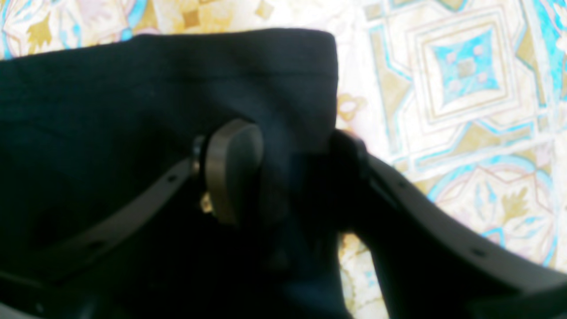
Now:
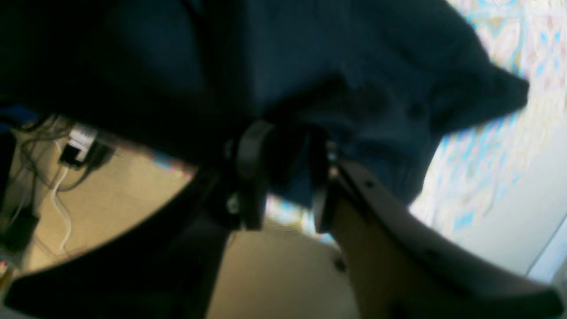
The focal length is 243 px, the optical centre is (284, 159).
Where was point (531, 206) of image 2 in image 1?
out of view
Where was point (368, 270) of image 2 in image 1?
on the gripper
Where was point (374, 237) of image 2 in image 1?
on the gripper
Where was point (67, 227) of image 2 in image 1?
out of view
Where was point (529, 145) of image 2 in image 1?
out of view
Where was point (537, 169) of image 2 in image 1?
out of view
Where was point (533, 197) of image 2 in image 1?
out of view
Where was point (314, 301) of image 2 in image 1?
out of view
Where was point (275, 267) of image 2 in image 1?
out of view
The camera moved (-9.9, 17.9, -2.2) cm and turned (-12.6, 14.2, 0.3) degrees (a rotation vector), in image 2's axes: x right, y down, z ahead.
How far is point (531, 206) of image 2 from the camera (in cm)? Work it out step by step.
Same point in image 1: out of view, so can't triangulate
Depth ≈ 31.2 cm
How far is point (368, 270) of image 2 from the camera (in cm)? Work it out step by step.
Same point in image 1: it moves with the camera, so can't triangulate
Depth ≈ 7.4 cm
